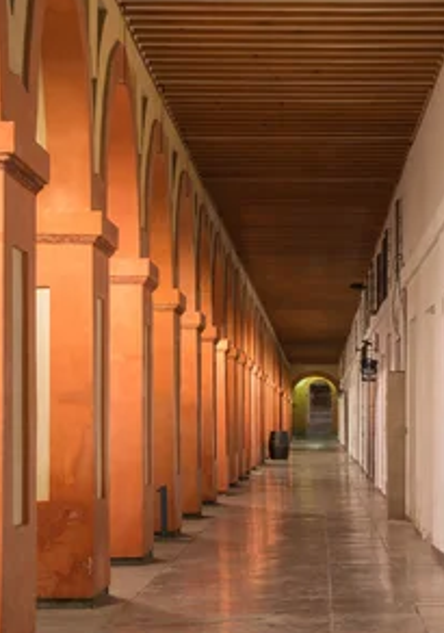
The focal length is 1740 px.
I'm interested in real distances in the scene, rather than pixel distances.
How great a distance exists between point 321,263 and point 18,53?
27.9 meters

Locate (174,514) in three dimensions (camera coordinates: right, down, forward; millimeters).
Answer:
(-554, 2296, 20206)

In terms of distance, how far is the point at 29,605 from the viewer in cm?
1012

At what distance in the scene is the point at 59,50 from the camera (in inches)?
482

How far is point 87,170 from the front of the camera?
12.7 metres

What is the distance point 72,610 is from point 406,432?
11138mm

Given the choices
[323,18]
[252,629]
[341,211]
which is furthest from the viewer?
[341,211]

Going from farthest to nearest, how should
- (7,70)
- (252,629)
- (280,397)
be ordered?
(280,397), (252,629), (7,70)

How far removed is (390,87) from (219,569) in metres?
5.36

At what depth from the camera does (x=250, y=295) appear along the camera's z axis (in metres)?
39.8

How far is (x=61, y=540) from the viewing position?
41.1 feet

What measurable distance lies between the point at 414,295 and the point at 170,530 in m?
4.11

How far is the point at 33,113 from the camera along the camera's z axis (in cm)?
1011

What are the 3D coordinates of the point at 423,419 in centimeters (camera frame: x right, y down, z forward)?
(233, 119, 2020)

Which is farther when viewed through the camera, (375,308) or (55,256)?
(375,308)

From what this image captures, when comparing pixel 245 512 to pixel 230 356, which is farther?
pixel 230 356

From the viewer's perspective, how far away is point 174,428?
20.0 m

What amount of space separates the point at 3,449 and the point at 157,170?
9.31 metres

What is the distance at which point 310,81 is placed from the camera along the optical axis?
1751cm

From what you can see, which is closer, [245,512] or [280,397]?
[245,512]

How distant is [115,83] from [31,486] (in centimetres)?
498

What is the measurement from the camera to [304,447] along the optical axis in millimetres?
71079

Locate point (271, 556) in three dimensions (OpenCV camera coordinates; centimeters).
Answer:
(51, 244, 1781)
